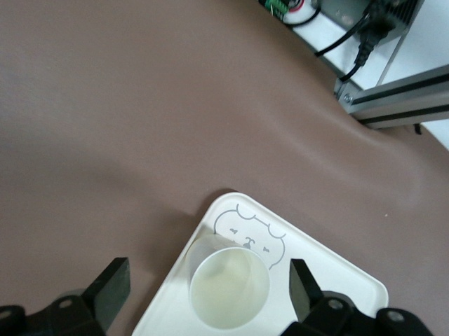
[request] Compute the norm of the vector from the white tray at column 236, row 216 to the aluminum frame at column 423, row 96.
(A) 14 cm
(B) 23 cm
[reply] B
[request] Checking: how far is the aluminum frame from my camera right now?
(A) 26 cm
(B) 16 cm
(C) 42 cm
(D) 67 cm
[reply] A
